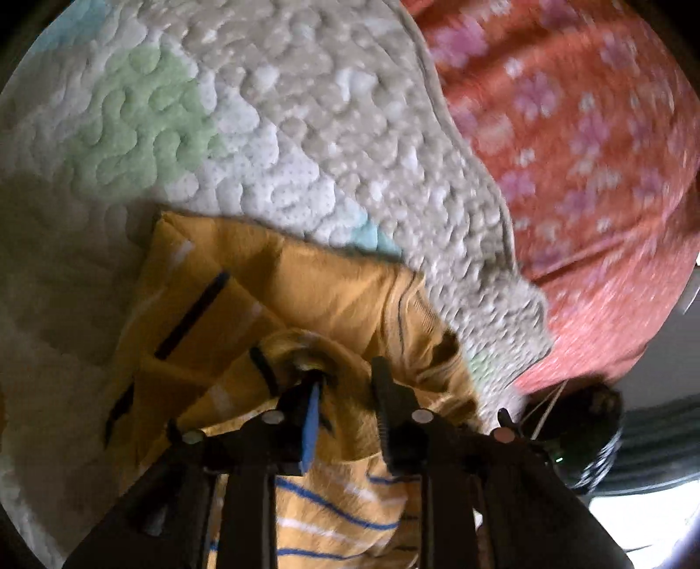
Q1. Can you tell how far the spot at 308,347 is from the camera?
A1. Roughly 10.5 centimeters.

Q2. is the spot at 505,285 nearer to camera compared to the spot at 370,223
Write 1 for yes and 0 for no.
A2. 0

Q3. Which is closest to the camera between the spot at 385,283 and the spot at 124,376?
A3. The spot at 124,376.

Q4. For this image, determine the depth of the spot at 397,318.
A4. Roughly 18.2 centimeters.

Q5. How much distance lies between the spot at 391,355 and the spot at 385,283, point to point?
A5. Roughly 5.1 centimeters.

